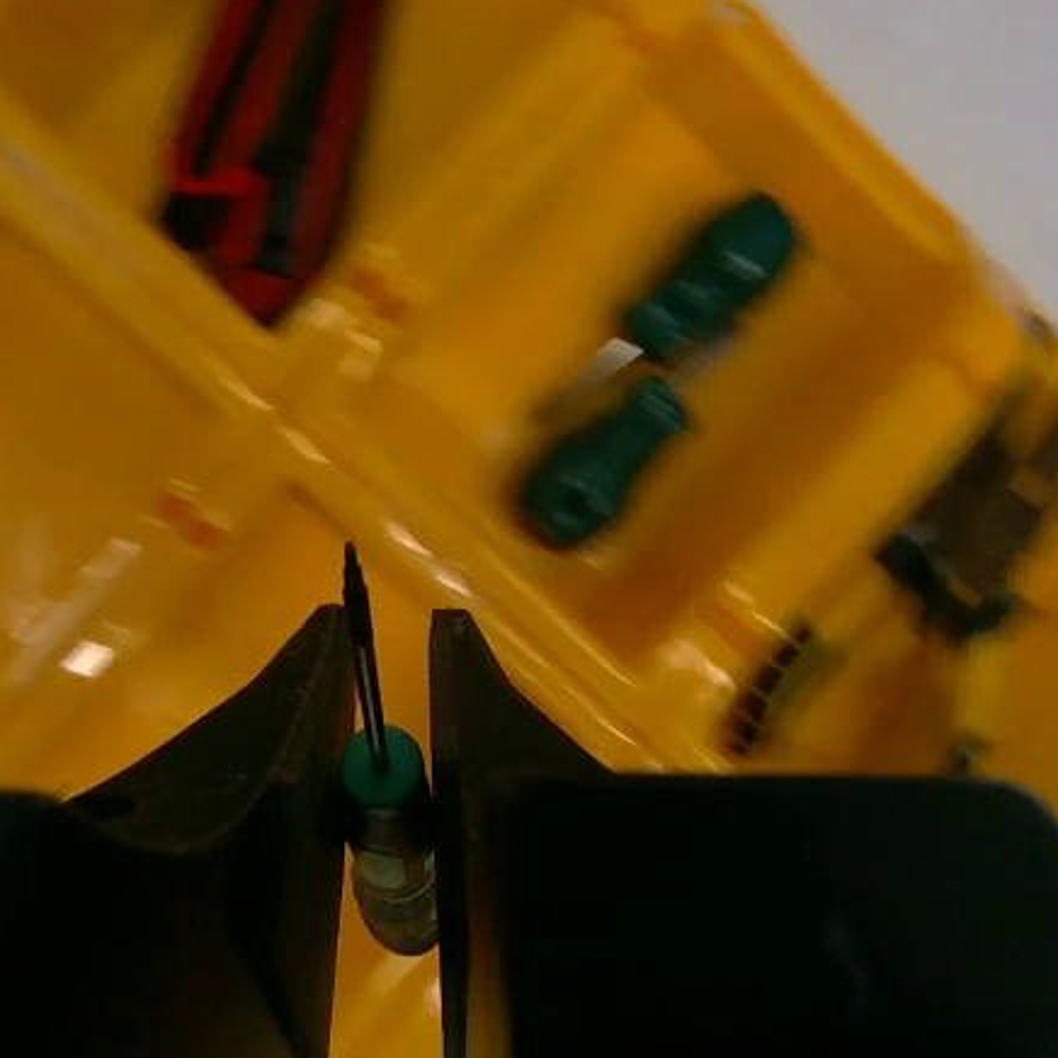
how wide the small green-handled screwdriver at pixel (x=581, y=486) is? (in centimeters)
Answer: 2.3 cm
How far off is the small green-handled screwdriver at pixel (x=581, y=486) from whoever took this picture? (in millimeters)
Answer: 273 mm
